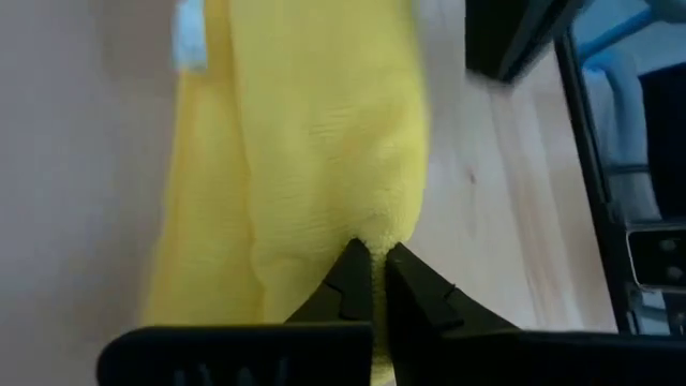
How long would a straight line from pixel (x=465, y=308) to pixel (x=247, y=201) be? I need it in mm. 80 mm
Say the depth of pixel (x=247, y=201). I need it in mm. 118 mm
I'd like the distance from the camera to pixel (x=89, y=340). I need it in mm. 97 mm
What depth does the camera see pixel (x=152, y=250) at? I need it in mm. 108 mm
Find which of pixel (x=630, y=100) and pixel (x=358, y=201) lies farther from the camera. pixel (x=630, y=100)
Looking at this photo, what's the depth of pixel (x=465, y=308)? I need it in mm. 63 mm
